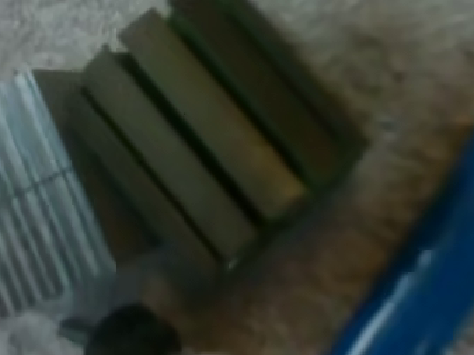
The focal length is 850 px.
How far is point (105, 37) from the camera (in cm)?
18.2
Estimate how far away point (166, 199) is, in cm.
14.3
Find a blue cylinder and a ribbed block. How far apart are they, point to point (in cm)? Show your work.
Blue cylinder: at (438, 277), depth ≈ 15.3 cm
Ribbed block: at (222, 126), depth ≈ 14.1 cm
Difference across the image ≈ 4.6 cm
Depth difference = 15.3 − 14.1 = 1.2 cm
Straight-line distance = √(difference across the image² + depth difference²) = √(4.6² + 1.2²) = 4.8 cm
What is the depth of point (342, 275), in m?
0.170
